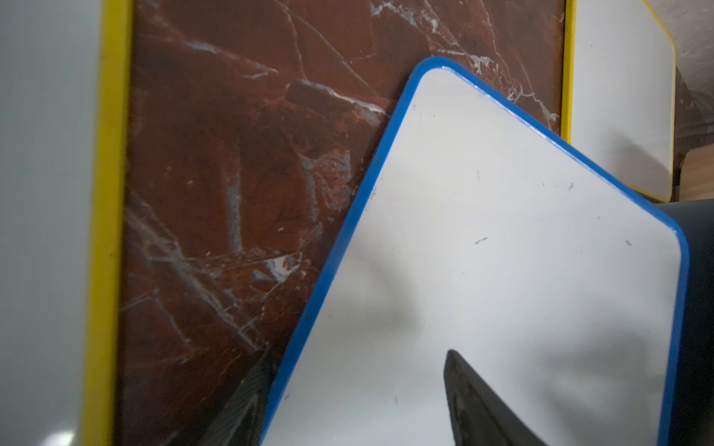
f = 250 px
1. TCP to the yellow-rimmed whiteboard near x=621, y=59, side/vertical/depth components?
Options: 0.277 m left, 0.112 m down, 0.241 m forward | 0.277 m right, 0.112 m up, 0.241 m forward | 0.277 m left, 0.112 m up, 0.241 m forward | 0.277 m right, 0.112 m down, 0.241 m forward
0.277 m right, 0.112 m up, 0.241 m forward
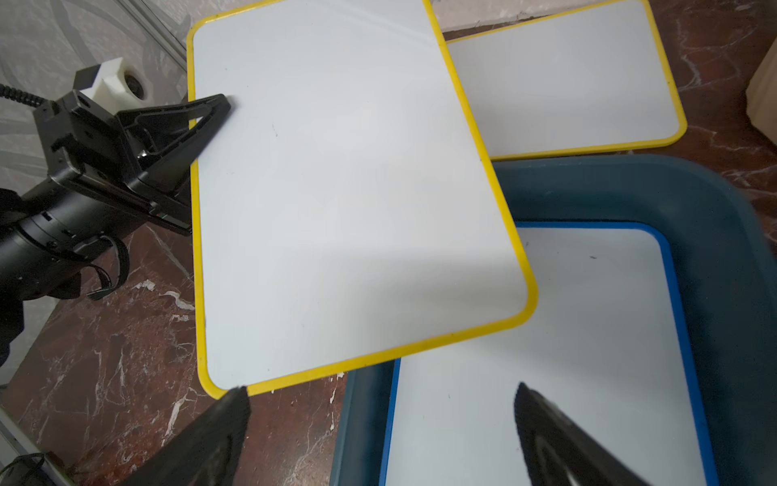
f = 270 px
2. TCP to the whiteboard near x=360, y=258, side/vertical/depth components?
0.013 m left, 0.007 m up, 0.082 m forward.
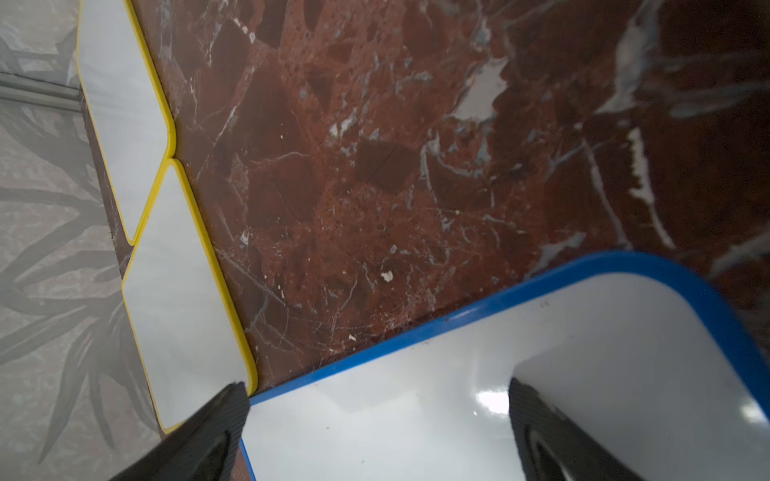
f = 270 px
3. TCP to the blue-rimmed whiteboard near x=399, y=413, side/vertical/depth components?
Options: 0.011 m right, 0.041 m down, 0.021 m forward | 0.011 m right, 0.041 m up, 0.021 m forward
0.011 m right, 0.041 m down, 0.021 m forward
